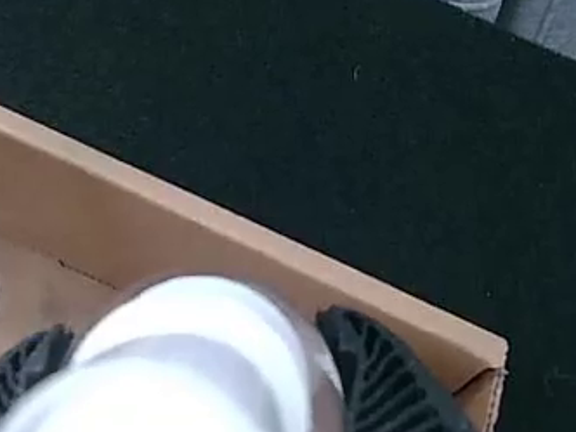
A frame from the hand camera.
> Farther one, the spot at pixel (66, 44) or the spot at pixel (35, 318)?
spot at pixel (66, 44)
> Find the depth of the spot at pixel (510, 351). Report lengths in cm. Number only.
20.9
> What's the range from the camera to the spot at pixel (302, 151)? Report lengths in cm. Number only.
22.8
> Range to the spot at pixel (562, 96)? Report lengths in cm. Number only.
25.2
